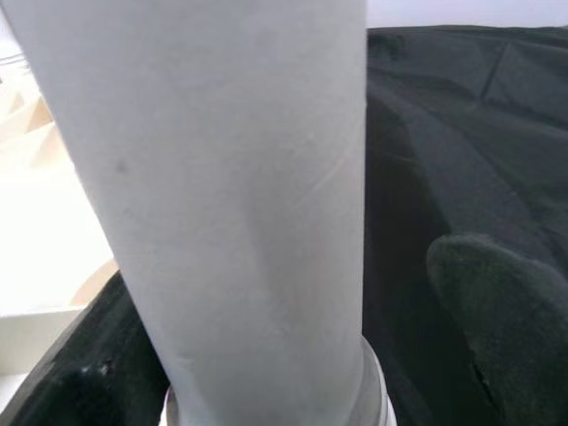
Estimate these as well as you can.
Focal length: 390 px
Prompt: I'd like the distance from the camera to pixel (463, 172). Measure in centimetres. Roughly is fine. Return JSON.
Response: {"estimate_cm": 31}

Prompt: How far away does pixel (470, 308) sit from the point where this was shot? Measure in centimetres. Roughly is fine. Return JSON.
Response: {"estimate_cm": 8}

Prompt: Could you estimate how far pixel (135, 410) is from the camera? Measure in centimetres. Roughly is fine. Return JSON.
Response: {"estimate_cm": 6}

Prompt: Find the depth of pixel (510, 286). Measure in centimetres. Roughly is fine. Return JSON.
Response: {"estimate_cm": 7}

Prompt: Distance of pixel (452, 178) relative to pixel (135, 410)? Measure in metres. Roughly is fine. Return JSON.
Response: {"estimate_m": 0.30}

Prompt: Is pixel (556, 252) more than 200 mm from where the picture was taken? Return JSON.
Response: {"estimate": true}

